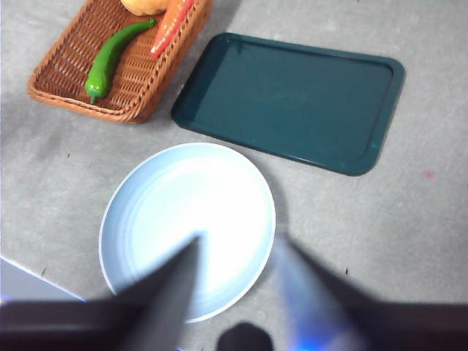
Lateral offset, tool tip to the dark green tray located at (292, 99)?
Around 66 millimetres right.
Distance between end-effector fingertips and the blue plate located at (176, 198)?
Approximately 283 millimetres.
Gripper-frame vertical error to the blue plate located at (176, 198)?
Move 98 millimetres down.
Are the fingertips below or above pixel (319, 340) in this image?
The fingertips appear above pixel (319, 340) in the image.
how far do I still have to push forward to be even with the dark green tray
Approximately 315 millimetres.
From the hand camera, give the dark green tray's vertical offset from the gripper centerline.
Offset is 11 millimetres up.
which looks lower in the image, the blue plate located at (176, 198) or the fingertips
The fingertips are lower in the image.
